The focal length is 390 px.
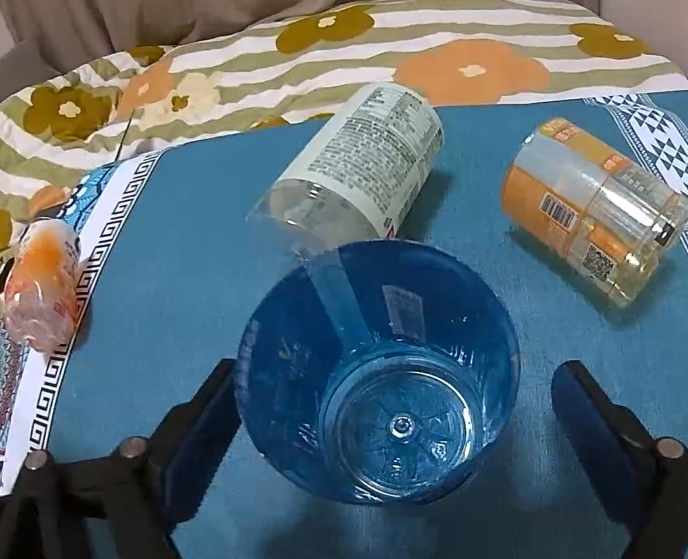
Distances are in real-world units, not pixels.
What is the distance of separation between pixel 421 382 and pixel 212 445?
0.239 ft

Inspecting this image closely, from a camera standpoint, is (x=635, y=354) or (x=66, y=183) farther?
(x=66, y=183)

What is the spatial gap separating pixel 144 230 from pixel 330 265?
0.761 feet

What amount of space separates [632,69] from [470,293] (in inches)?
30.63

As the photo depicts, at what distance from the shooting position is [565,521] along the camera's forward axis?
0.112m

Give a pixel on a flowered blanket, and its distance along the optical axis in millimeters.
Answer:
(332, 46), 788 millimeters

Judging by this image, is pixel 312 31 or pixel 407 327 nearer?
pixel 407 327

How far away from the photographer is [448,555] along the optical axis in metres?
0.119

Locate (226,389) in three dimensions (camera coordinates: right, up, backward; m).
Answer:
(-0.031, -0.029, -0.096)

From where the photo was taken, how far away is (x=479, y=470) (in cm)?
13.5

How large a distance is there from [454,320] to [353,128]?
0.355 ft

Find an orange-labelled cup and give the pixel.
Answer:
(594, 205)

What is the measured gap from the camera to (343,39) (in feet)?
2.611

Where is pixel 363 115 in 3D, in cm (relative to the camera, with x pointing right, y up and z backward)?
(0.8, 7.8, -17.6)

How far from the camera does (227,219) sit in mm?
254

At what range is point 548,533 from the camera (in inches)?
4.40

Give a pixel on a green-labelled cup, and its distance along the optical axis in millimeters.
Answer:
[361,163], 163 millimeters

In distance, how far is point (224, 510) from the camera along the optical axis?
14.8cm

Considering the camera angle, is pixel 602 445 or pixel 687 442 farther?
pixel 687 442

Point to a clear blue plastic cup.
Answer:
(380, 377)

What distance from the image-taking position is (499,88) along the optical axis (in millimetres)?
580
